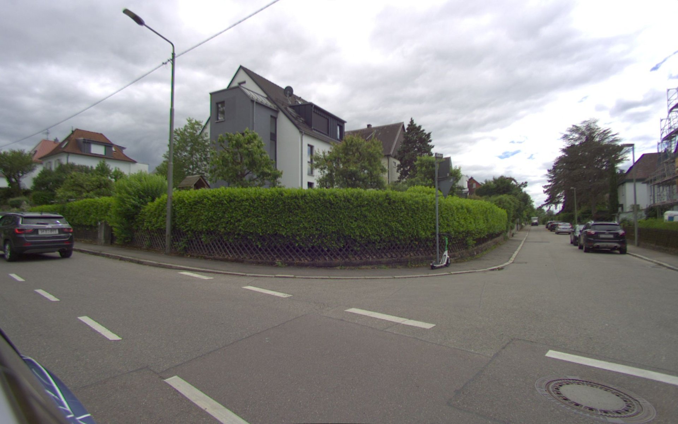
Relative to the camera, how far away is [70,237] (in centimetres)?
1234

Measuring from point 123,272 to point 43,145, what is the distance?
6552cm

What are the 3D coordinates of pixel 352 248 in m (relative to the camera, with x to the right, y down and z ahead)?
(0.59, 1.19, 11.30)

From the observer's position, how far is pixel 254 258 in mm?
11210

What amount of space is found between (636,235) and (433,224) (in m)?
19.1

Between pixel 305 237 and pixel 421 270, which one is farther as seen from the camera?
pixel 421 270

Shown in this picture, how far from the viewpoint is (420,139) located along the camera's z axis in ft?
124

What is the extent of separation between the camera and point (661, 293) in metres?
8.32

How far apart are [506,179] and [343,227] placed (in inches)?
2418

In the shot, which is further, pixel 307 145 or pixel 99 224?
pixel 307 145

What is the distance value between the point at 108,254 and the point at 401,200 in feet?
35.9

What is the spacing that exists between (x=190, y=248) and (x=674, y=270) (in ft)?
56.8

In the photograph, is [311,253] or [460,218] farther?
[460,218]

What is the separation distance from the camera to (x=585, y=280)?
33.1 ft

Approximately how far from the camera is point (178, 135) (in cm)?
2699

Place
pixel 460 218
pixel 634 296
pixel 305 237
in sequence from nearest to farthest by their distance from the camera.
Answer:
pixel 634 296 < pixel 305 237 < pixel 460 218

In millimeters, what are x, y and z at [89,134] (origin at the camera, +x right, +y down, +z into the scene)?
(-36457, -11005, 52608)

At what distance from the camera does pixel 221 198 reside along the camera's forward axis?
11.8m

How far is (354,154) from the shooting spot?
16398 millimetres

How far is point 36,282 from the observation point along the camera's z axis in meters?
8.19

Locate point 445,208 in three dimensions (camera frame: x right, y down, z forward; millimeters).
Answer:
(4298, -86, 13555)

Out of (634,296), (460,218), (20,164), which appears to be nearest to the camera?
(634,296)

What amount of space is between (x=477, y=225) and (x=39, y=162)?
6214 cm
